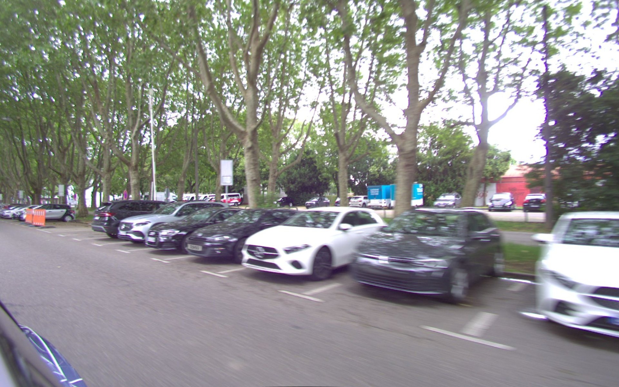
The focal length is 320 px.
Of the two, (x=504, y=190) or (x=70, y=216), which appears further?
(x=504, y=190)

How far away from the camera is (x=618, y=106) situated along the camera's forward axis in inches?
477

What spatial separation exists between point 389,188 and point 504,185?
1199 cm

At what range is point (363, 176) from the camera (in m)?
40.0

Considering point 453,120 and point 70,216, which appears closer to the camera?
point 453,120

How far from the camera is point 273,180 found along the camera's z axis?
2467cm

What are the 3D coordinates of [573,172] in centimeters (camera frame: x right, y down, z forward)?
(1051, -77, 1259)

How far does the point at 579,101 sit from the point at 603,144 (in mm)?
5219

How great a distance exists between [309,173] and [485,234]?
42.4 metres

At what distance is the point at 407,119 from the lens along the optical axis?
33.1ft

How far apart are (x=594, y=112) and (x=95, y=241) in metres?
19.1

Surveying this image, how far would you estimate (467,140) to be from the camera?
867 inches

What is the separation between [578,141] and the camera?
13.0m

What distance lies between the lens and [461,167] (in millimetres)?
34039

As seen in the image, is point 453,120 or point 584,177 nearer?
point 584,177

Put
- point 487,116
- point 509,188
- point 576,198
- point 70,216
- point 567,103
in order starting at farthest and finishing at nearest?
point 509,188
point 70,216
point 487,116
point 567,103
point 576,198

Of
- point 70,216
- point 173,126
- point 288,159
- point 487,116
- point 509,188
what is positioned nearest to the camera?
point 487,116

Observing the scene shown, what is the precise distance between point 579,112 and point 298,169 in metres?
36.9

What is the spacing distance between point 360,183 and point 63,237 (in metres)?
33.7

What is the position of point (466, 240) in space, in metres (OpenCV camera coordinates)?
(2.67, 0.77, 5.30)

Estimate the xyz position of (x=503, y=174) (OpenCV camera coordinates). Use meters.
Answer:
(20.79, -1.81, 33.61)

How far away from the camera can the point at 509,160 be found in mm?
34587

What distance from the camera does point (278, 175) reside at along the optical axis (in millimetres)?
24731
